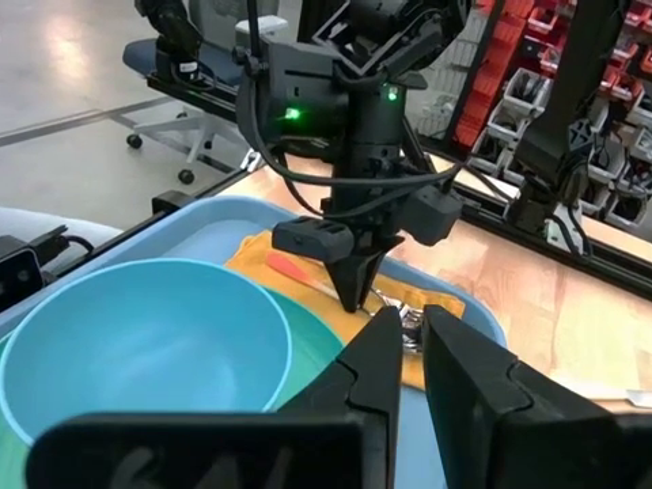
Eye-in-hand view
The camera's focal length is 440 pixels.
[request] Depth to the spot at (4, 319), please.
[reply] 1.1 feet
[request] Depth to the spot at (114, 196), please.
[reply] 6.2 feet
[request] Depth to the spot at (474, 76), please.
[reply] 7.8 feet
